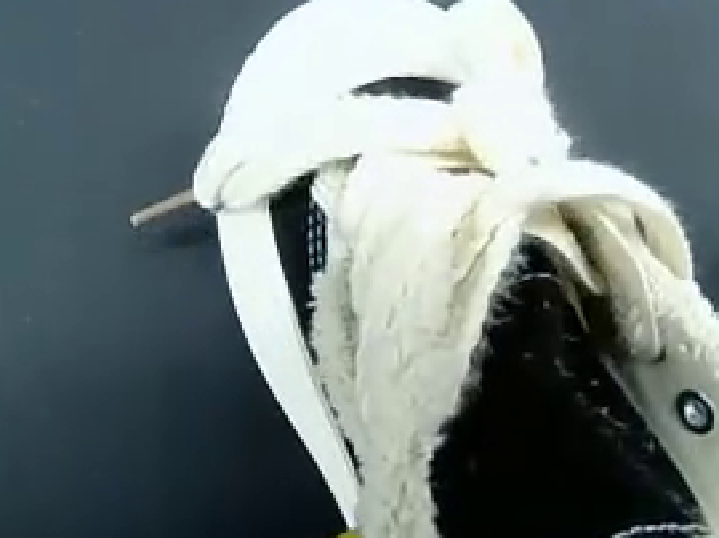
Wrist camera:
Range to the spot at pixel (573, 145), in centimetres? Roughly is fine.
21
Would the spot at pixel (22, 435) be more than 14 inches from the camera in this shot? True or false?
false
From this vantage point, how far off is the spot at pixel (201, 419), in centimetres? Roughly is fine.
17
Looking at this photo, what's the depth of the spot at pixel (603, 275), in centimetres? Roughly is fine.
9
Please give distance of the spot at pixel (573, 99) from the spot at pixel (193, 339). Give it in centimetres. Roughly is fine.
17
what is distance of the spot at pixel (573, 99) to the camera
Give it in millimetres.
213
